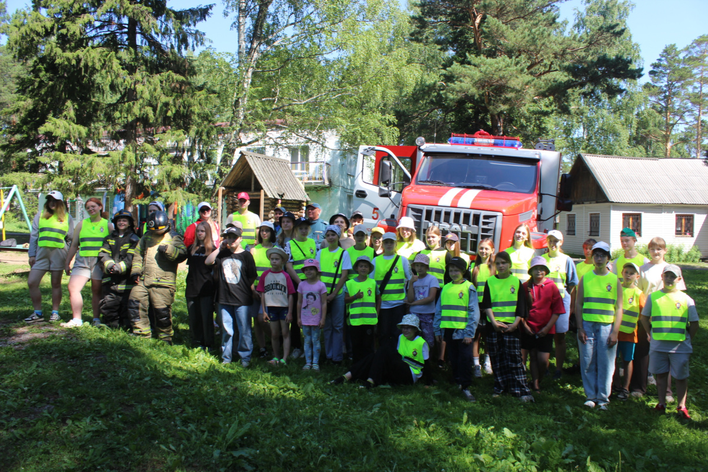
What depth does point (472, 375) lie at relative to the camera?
6059 millimetres

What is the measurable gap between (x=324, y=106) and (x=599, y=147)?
92.6 feet

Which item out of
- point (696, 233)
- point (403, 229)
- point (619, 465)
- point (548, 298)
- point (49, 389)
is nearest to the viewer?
point (619, 465)

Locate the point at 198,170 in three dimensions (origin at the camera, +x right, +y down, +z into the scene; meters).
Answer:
(-6.45, -2.73, 21.23)

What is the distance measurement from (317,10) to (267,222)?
2113cm

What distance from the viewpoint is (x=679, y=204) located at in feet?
87.0

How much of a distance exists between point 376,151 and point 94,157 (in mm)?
13244

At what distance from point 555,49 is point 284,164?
13131 millimetres

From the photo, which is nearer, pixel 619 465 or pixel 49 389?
pixel 619 465

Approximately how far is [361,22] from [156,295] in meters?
23.0

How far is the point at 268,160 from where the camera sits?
17.9 m

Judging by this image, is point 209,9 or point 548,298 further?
point 209,9

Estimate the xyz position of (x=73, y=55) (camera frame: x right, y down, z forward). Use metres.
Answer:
(-9.84, -6.34, 17.95)

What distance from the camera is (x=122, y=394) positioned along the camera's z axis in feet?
15.8

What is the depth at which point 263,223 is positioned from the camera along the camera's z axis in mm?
6758

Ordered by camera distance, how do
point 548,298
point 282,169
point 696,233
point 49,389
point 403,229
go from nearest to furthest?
point 49,389
point 548,298
point 403,229
point 282,169
point 696,233

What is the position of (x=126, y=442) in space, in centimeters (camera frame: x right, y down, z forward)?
(-177, 160, 397)

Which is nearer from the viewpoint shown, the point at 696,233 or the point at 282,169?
the point at 282,169

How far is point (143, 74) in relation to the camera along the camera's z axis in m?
19.4

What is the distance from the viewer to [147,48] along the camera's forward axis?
20141 mm

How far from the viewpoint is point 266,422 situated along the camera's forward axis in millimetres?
4527

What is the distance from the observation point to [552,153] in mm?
8906

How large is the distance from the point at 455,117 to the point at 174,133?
13.5 metres
